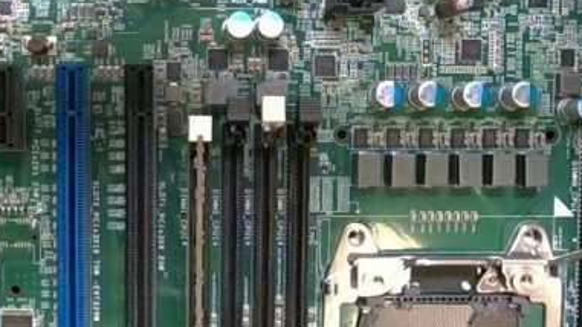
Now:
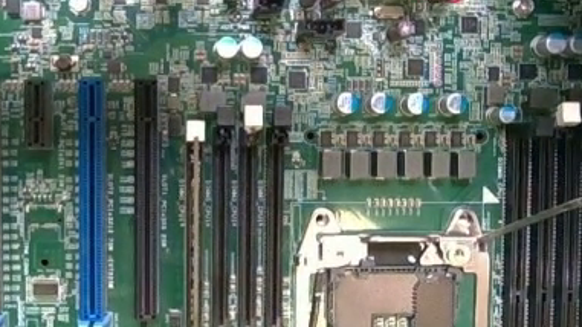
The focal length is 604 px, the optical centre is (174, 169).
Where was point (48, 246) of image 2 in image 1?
[19, 270]
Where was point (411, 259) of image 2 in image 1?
[466, 285]
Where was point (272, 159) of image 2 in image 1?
[295, 163]
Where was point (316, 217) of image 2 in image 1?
[349, 235]
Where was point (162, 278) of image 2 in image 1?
[160, 309]
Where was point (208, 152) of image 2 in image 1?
[216, 154]
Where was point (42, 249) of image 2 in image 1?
[12, 274]
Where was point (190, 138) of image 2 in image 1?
[193, 137]
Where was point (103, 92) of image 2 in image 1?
[86, 80]
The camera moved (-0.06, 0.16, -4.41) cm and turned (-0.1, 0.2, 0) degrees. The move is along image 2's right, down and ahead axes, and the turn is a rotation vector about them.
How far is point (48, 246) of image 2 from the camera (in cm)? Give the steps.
In image 1: (19, 270)
Lens distortion: small
Without the rotation = (19, 270) rotated by (0.1, -0.2, 0) degrees = (17, 269)
Shift in x = 17 - 48 = -31 px
Pixels from centre = 17 - 174 = -157 px
Depth = (focal length · move right - pixels from centre · move ahead) / shift = (604 · (-0.06) - (-157) · (-4.41)) / (-31) = (-36.24 - 692.37) / (-31) = -728.61 / (-31) = 23.5 cm
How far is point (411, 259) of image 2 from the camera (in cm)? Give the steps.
In image 1: (466, 285)
Lens distortion: small
Without the rotation = (466, 285) rotated by (0.1, -0.2, 0) degrees = (463, 284)
Shift in x = 463 - 411 = 52 px
Pixels from centre = 463 - 174 = 289 px
Depth = (focal length · move right - pixels from centre · move ahead) / shift = (604 · (-0.06) - 289 · (-4.41)) / 52 = (-36.24 - (-1274.49)) / 52 = 1238.25 / 52 = 23.8 cm
